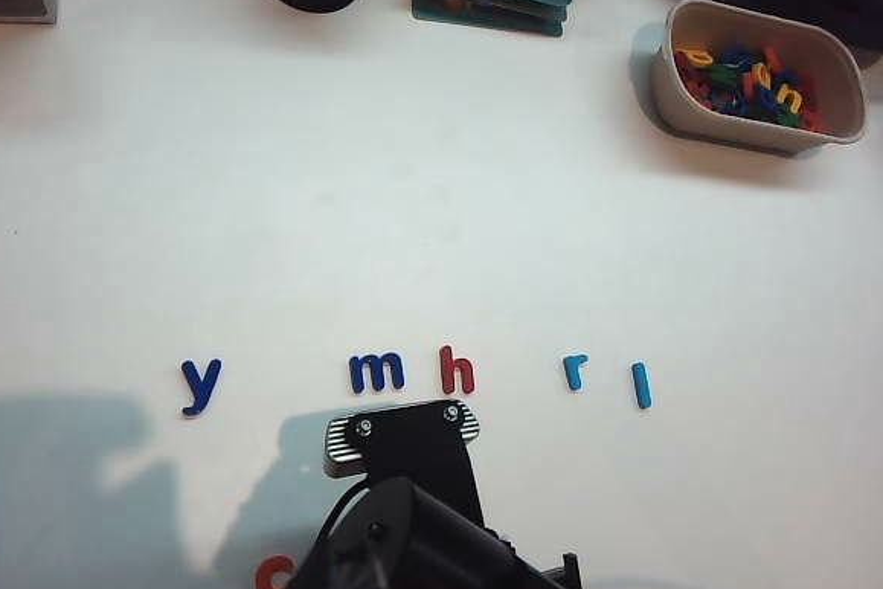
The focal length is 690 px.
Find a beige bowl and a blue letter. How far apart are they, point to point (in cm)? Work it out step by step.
Beige bowl: at (697, 25), depth ≈ 58.3 cm
Blue letter: at (200, 385), depth ≈ 41.2 cm
Difference in the image plane ≈ 45.9 cm
Depth difference = 58.3 - 41.2 = 17.1 cm
Straight-line distance = √(difference in the image plane² + depth difference²) = √(45.9² + 17.1²) = 49.0 cm
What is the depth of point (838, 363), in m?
0.543
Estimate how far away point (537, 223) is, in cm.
51.4
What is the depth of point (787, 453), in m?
0.504
